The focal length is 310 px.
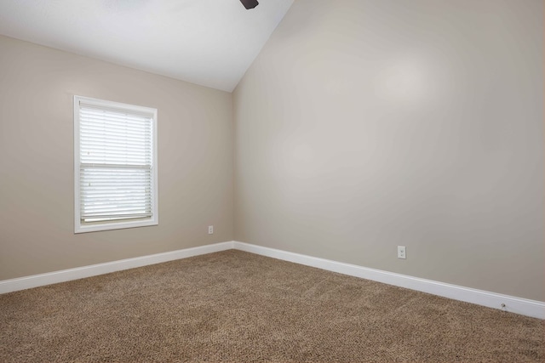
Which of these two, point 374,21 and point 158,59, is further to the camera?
point 158,59

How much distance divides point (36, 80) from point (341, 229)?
3484 mm

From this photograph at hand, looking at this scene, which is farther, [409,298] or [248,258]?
[248,258]

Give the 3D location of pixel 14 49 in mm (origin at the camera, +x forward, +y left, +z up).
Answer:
(3000, 2467, 1264)

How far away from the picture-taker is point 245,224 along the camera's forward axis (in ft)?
15.1

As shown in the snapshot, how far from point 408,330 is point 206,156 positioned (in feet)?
10.9

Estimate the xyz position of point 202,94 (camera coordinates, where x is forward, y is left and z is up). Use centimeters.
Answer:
(446, 100, 124)

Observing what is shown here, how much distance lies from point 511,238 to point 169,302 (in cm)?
276

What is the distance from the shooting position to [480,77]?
8.21ft

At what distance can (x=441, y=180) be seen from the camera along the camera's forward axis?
8.92ft

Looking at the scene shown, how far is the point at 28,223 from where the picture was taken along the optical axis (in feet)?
10.1

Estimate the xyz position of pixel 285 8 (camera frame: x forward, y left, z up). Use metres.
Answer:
(3.89, -0.16, 2.14)

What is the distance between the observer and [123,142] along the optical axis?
148 inches

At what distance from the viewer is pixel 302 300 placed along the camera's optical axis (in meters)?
2.66

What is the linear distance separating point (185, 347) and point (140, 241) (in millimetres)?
2240

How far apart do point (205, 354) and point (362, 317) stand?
45.3 inches

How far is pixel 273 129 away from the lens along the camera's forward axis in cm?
417

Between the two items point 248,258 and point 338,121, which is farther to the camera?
point 248,258

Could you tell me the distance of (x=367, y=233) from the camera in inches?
127

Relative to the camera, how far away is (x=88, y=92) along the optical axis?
3.43 m

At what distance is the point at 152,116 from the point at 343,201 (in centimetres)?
258

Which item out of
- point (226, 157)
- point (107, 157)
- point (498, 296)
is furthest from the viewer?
point (226, 157)

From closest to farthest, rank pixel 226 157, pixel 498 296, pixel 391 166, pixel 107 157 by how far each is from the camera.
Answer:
1. pixel 498 296
2. pixel 391 166
3. pixel 107 157
4. pixel 226 157
